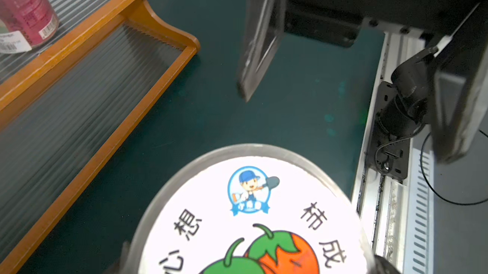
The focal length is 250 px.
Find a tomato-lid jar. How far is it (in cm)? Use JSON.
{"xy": [248, 269], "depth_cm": 7.6}
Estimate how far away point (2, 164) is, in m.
0.365
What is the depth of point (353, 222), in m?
0.084
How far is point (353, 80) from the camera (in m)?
0.536
